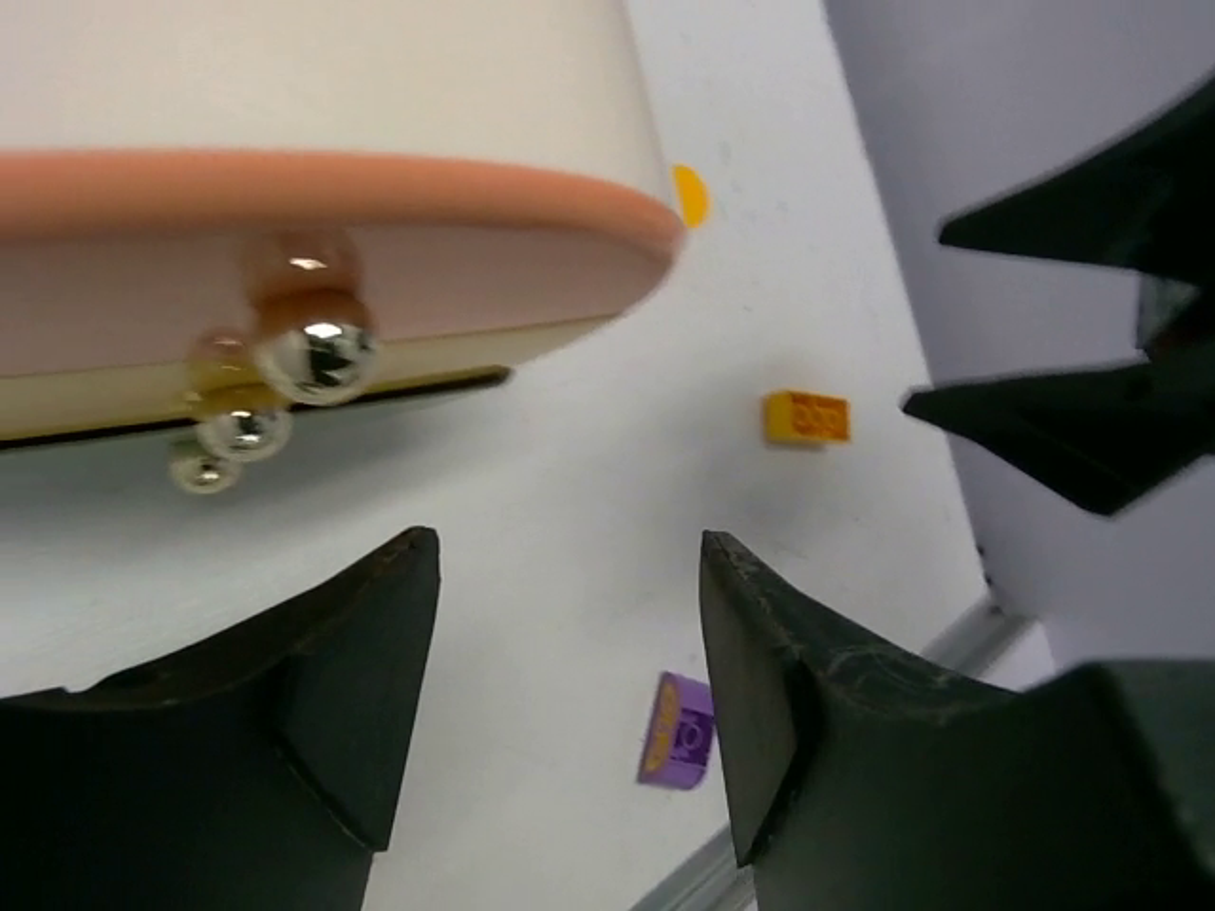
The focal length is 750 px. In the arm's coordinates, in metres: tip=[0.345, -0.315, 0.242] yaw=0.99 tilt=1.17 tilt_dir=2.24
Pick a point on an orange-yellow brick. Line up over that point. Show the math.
Orange-yellow brick: at (794, 416)
Spot straight below the gripper: (282, 573)
Offset right in the image ≈ 0.310 m
Offset up in the image ≈ 0.110 m
Image right, in the arm's axes = (cos(yaw), sin(yaw)) = (cos(0.99), sin(0.99)) = (0.549, 0.836)
Image up, in the arm's axes = (-sin(yaw), cos(yaw)) = (-0.836, 0.549)
Move = offset right × image right + offset up × image up = 0.310 × (0.549, 0.836) + 0.110 × (-0.836, 0.549) = (0.078, 0.320) m
Goal = tip + move = (0.345, -0.315) + (0.078, 0.320) = (0.423, 0.005) m
Length of the move = √(0.078² + 0.320²) = 0.329 m
Already lined up (within 0.02 m)? 0.329 ≥ 0.02, so no
